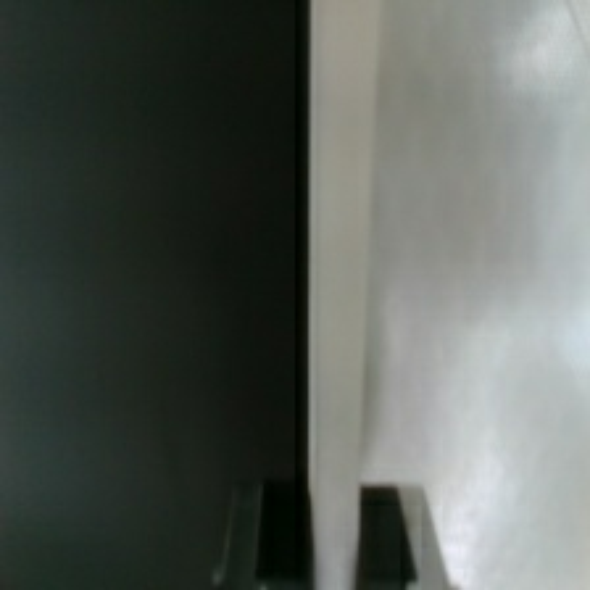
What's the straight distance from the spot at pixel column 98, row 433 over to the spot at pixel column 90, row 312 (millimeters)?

Roughly 26 mm in a straight line.

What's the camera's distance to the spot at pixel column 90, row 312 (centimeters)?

15 cm from the camera.

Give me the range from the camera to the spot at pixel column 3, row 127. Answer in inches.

The depth is 5 in.

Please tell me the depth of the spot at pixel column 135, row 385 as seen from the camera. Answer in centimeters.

15 cm.

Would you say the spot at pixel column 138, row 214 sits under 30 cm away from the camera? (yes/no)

Yes.

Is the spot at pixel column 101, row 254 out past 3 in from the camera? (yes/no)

Yes.

